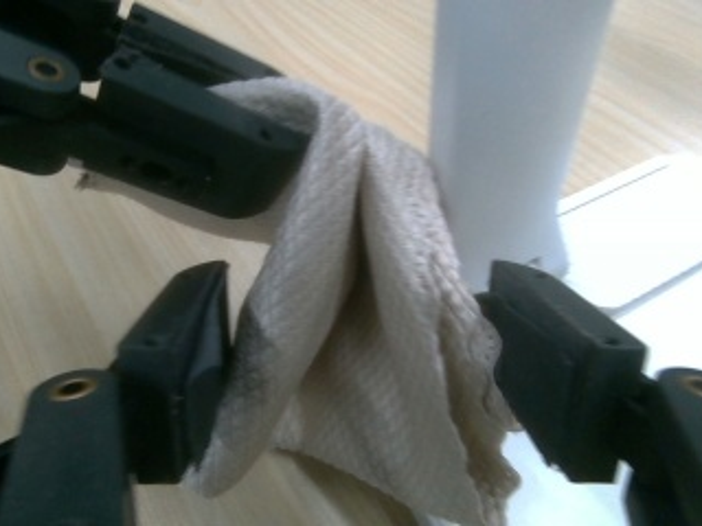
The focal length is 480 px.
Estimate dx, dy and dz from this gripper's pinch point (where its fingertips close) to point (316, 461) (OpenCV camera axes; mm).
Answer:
(-10, 51, 25)

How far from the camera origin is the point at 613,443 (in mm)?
69

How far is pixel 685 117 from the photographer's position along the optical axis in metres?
0.250

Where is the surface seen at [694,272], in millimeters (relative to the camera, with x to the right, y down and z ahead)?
(115, 3, 169)

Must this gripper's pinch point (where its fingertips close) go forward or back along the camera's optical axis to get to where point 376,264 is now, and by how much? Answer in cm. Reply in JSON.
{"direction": "back", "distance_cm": 3.2}

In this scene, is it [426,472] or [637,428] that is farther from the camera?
[426,472]

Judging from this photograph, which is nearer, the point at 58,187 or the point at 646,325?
the point at 646,325

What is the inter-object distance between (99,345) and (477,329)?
128 mm

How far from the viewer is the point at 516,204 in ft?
0.368

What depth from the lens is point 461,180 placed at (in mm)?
97

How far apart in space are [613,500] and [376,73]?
213mm

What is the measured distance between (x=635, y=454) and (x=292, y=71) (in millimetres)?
235

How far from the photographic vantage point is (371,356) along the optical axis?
3.44 inches

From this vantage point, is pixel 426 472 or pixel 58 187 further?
pixel 58 187

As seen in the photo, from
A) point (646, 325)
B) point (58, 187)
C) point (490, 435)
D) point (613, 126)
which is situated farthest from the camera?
point (613, 126)

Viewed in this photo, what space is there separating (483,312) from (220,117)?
58 millimetres

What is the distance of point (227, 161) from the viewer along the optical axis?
87mm

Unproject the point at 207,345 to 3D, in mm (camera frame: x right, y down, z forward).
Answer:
(-22, 13, 72)

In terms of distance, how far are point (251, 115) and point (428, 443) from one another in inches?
2.65

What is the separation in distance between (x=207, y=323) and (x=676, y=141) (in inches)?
9.86

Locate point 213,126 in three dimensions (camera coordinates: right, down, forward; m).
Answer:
(-0.024, -0.024, 0.082)

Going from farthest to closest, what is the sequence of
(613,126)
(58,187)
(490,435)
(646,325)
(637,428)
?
(613,126), (58,187), (646,325), (490,435), (637,428)

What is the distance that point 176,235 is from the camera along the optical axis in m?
0.181

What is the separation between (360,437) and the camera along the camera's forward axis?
9.3 centimetres

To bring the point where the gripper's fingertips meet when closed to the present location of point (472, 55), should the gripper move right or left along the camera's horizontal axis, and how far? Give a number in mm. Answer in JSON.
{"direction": "right", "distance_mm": 21}

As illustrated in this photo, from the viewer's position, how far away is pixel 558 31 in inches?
3.39

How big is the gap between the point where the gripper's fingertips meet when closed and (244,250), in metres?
0.079
